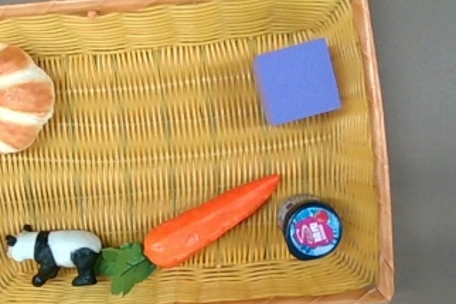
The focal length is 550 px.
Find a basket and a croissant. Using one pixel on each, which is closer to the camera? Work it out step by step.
Basket: pixel (157, 127), depth ~ 52.7 cm
Croissant: pixel (19, 88), depth ~ 47.7 cm
Comparison: 47.7 < 52.7
Closer: croissant
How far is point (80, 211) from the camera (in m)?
0.535
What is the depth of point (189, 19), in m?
0.483
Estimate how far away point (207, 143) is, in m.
0.528
